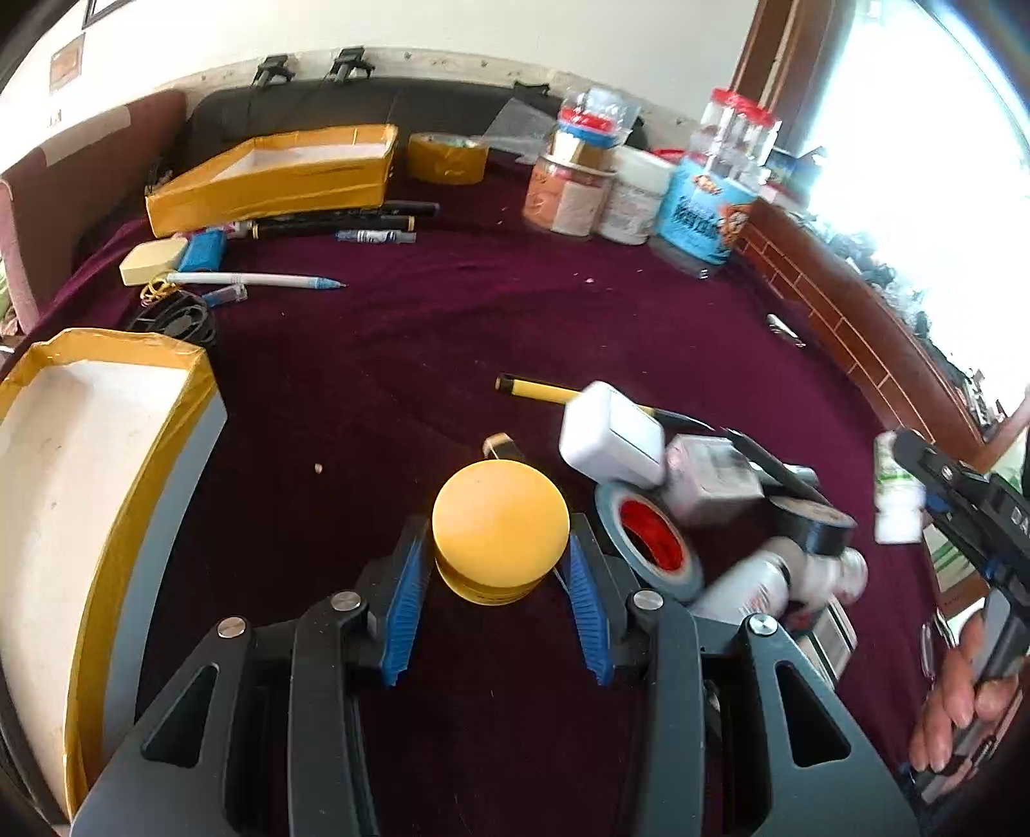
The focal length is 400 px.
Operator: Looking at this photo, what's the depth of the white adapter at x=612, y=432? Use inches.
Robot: 6.5
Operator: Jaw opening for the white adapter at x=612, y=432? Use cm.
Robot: 5.8
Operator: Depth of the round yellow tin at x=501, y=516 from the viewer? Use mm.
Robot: 107
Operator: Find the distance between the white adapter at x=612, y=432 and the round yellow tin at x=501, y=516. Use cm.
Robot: 7.8
